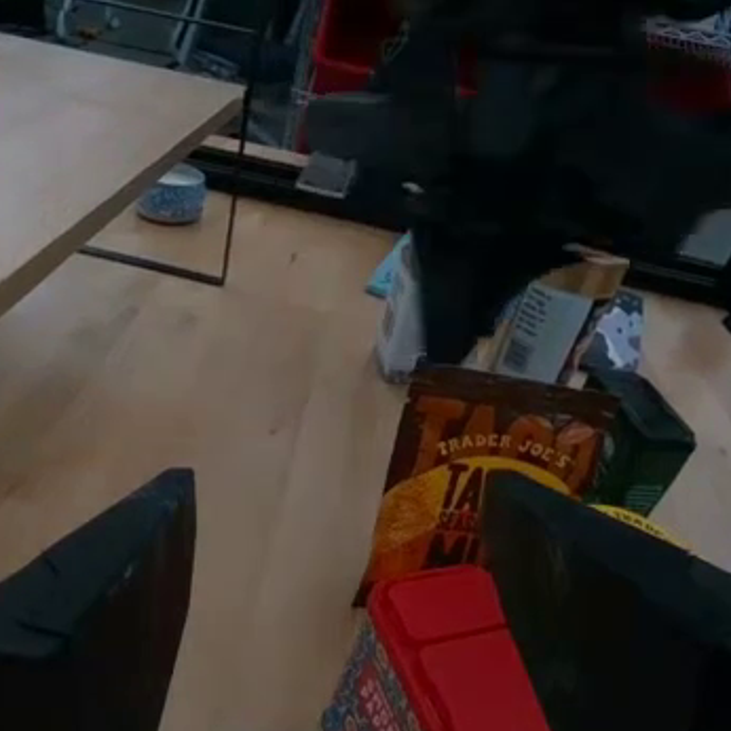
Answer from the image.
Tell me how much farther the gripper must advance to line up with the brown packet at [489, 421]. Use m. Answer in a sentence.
Measured along the approach axis, the fingertips are short of the brown packet at [489, 421] by 0.142 metres.
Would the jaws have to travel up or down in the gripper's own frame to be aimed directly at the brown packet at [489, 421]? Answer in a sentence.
In gripper coordinates, pointing straight at the brown packet at [489, 421] requires the gripper to move down.
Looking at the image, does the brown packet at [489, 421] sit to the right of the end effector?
Yes.
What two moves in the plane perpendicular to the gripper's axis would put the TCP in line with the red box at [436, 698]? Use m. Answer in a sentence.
The alignment correction needed for the red box at [436, 698] in the gripper's own frame is 0.033 metres right and 0.092 metres down.
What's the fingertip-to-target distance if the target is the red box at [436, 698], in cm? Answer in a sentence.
From the fingertips, the distance to the red box at [436, 698] comes to 11.1 centimetres.
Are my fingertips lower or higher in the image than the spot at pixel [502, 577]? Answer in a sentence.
The fingertips are higher in the image.
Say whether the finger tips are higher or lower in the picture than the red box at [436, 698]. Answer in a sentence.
The finger tips are higher in the picture.
